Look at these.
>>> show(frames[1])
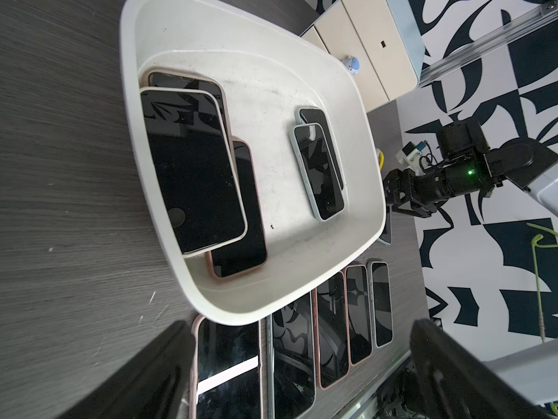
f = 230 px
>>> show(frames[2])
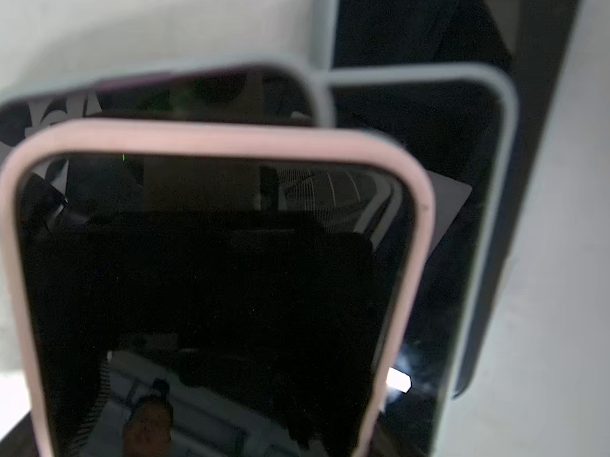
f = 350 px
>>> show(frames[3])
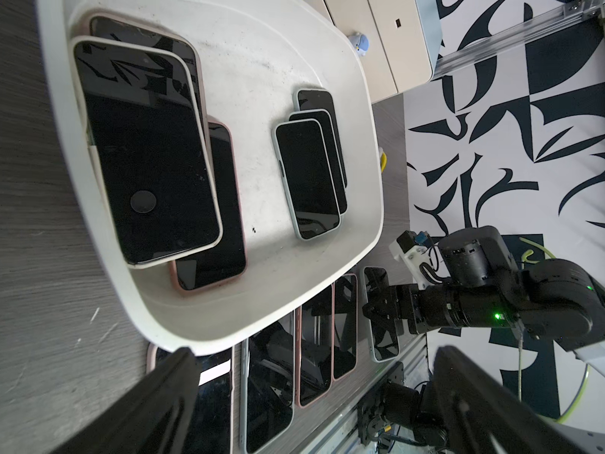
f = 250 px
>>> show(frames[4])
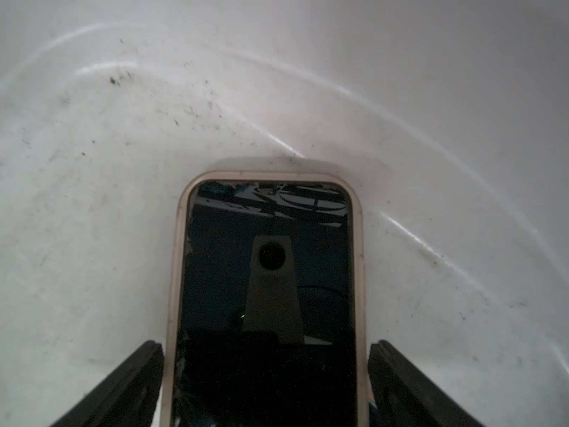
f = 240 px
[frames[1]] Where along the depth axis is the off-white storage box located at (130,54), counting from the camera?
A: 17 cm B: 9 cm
A
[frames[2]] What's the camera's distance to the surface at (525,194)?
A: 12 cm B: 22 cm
A
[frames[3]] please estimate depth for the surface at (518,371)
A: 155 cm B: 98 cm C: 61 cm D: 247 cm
C
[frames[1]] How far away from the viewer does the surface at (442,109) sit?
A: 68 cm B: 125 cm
A
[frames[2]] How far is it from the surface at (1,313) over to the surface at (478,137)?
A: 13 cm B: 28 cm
A
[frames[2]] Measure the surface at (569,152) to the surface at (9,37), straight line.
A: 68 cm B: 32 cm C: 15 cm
C
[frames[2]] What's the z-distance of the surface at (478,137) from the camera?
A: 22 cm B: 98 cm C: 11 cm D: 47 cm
C
